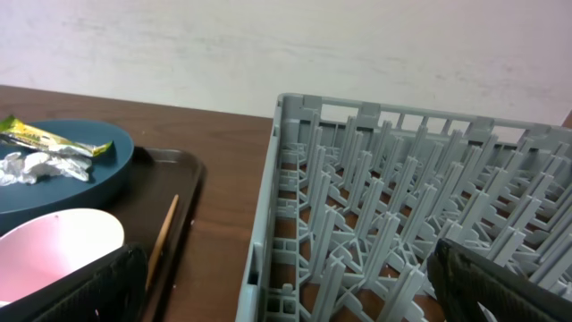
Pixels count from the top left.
If the camera's far clipping plane were pulled steadily inward, which of the pink cup @ [54, 244] or the tissue @ [22, 169] would get clipped first?
=> The tissue
If the photo were mistakenly rotated 180 degrees and then flipped left-to-right, which side of centre would the plate @ [52, 190] be on, left or right?
=> Left
To tow the plate @ [52, 190] closer to the centre of the photo, which side of it should the rope be tied to, left or right?
=> Right
If a radar at the camera scanned the scene, which of the tissue @ [22, 169] or the pink cup @ [54, 244] would give the longer echo delay?
=> The tissue
